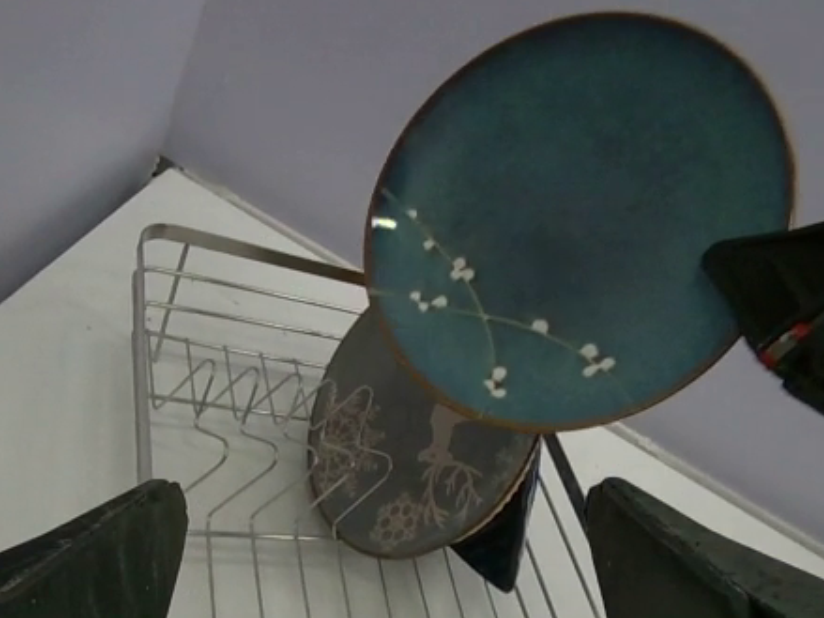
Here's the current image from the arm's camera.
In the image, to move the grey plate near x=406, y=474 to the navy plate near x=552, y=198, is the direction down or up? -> up
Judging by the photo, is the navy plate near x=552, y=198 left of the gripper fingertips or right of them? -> right
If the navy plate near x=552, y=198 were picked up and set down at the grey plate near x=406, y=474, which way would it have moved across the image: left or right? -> left
